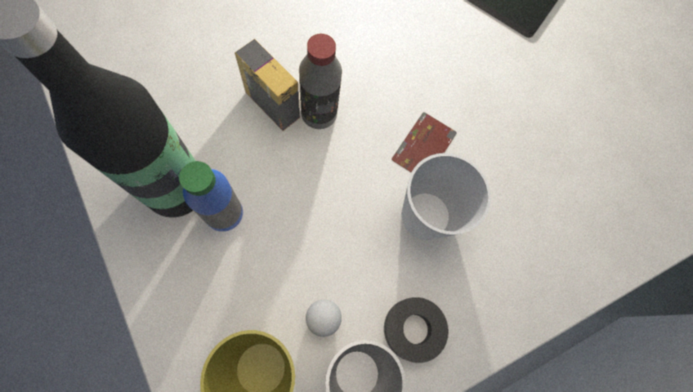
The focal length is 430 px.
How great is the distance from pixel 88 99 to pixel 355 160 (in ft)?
1.045

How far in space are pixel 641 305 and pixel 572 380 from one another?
513 millimetres

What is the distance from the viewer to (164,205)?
1.521ft

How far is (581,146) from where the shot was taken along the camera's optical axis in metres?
0.584

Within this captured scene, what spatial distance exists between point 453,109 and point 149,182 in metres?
0.392

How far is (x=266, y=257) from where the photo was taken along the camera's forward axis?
507 mm

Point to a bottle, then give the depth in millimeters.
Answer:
(319, 82), 460 millimeters

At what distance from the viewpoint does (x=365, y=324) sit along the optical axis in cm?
49.3

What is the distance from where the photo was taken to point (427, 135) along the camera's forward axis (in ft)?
1.869

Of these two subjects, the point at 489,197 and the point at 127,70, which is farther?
the point at 127,70

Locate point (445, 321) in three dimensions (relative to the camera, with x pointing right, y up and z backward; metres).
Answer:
(0.112, -0.141, -0.482)

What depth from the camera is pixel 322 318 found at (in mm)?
453

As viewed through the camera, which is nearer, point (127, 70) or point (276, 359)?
point (276, 359)

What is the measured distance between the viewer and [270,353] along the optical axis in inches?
18.58

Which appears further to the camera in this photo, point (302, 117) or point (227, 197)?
point (302, 117)

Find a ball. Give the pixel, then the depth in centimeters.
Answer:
[324,318], 45.3 centimeters

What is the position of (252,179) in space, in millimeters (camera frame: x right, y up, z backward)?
(-116, 21, -534)

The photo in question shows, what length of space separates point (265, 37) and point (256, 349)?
0.408 m

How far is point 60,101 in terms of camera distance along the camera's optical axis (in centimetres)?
29.4
